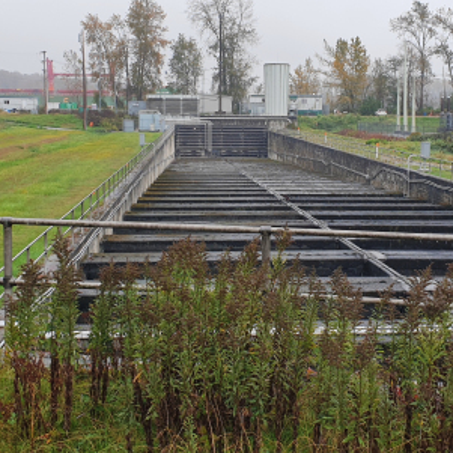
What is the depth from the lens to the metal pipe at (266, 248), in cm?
473.8
